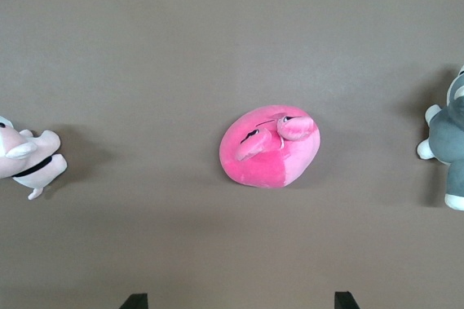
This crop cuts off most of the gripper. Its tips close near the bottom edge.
Input: Tell me how much farther the gripper must advance to line up with the pink toy at 269,147.
(1) 353 mm
(2) 750 mm
Output: 1
Input: how to center the jaws on the pink toy at 269,147? left or right, up or down, how much
(1) right by 25 mm, then down by 74 mm
(2) right by 25 mm, then up by 74 mm
(3) left by 25 mm, then up by 74 mm
(4) left by 25 mm, then down by 74 mm
Output: 2
